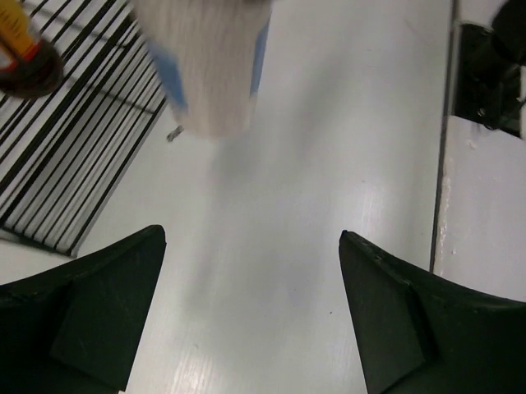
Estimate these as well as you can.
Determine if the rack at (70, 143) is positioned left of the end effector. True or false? True
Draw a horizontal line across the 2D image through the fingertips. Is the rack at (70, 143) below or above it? Above
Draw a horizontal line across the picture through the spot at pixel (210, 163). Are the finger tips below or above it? Below
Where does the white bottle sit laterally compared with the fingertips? 1.7 cm left
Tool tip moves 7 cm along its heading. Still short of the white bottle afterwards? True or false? False
